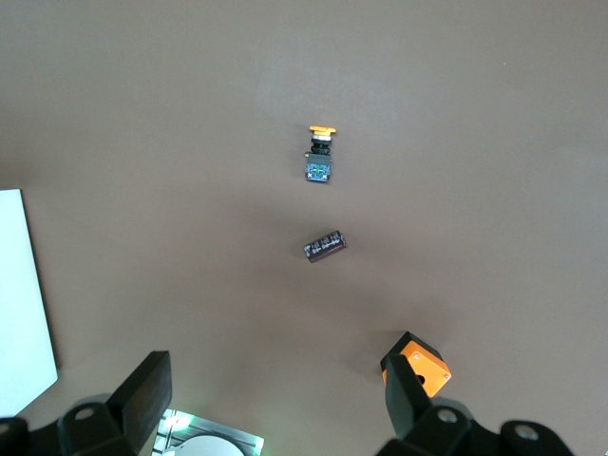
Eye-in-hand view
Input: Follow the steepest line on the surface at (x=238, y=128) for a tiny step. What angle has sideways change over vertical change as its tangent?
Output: 90 degrees
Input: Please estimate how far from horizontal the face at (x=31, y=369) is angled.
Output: 89 degrees
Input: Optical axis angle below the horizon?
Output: 77 degrees
